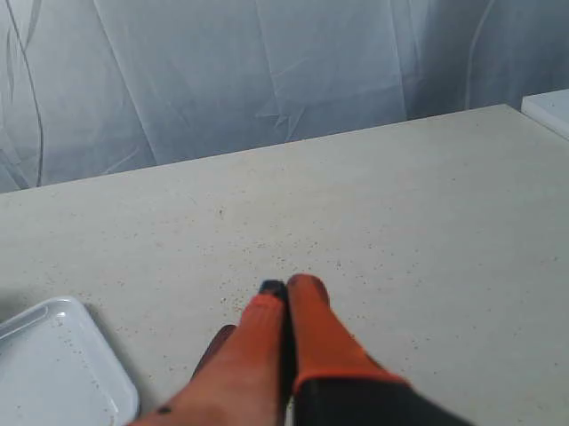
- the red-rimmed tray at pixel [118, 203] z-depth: red-rimmed tray not found
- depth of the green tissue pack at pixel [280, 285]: green tissue pack not visible
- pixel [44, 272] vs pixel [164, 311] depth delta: 8.7 cm
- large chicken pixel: large chicken not found
